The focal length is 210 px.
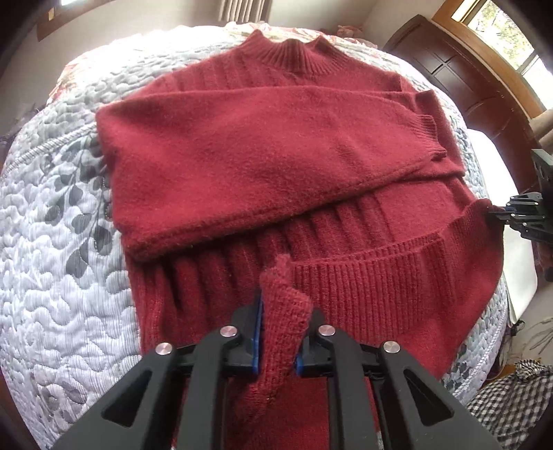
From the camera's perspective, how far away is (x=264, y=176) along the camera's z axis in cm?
14.1

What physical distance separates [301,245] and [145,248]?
0.10 metres

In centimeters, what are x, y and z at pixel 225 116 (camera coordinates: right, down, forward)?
(-4.3, -10.1, 15.5)

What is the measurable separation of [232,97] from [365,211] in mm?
157

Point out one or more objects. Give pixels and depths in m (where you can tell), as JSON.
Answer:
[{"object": "ribbed hem", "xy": [380, 277], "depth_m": 0.142}, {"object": "dark wooden cabinet", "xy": [467, 80]}, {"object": "grey-white quilted bedspread", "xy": [62, 242]}, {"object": "dark red knitted sweater", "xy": [277, 145], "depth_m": 0.149}]

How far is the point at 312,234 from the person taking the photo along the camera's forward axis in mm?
152

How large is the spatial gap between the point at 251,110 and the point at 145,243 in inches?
5.32

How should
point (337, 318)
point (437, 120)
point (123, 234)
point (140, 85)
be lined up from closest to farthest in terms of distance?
point (123, 234)
point (337, 318)
point (140, 85)
point (437, 120)

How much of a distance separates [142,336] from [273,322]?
0.09m

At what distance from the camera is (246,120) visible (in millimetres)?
154

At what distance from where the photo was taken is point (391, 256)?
0.15 metres

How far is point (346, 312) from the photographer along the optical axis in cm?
13.3

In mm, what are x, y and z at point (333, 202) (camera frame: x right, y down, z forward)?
(45, -26, 161)

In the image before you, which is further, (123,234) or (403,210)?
(403,210)

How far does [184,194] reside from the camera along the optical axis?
5.03 inches

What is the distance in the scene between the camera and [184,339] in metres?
0.11

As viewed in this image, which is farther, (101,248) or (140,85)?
(140,85)

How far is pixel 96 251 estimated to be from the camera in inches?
4.64
